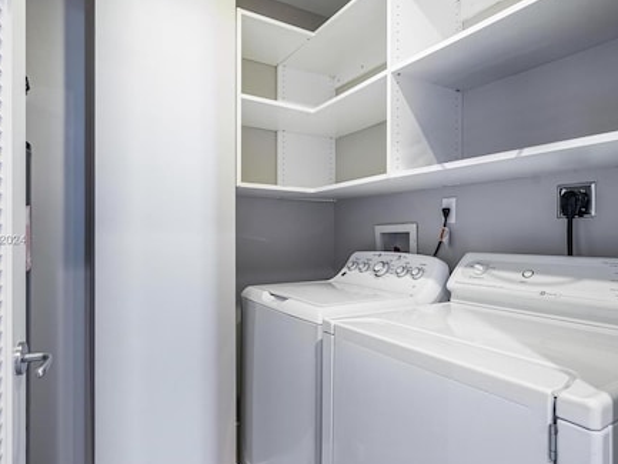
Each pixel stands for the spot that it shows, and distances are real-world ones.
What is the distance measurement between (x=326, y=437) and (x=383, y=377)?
35 cm

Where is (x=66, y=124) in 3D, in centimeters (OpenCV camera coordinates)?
(-109, -48, 173)

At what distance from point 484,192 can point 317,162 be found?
108 centimetres

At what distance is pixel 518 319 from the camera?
1.20 meters

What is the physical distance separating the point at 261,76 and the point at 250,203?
74 cm

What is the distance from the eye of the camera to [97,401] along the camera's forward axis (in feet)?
4.85

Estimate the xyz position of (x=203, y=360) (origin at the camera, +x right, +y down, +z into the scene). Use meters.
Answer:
(-0.47, 0.57, 1.68)

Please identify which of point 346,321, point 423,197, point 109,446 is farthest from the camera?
point 423,197

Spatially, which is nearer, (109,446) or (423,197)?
(109,446)

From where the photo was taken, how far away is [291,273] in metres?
2.35

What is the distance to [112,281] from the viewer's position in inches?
59.9

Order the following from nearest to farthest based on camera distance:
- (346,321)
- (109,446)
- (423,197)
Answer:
(346,321)
(109,446)
(423,197)

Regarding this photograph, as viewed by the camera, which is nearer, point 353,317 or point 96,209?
point 353,317

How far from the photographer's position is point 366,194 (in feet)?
7.06

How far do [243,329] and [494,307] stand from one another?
1.07 meters

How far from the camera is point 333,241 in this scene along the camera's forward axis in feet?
8.24

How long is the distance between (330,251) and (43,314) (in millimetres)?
1567

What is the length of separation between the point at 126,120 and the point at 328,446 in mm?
1417

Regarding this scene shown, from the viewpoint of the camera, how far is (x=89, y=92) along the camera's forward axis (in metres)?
1.62

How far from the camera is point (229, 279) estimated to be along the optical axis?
69.0 inches

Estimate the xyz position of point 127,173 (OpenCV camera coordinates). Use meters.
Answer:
(-0.74, -0.24, 1.56)

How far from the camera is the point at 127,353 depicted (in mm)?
1536
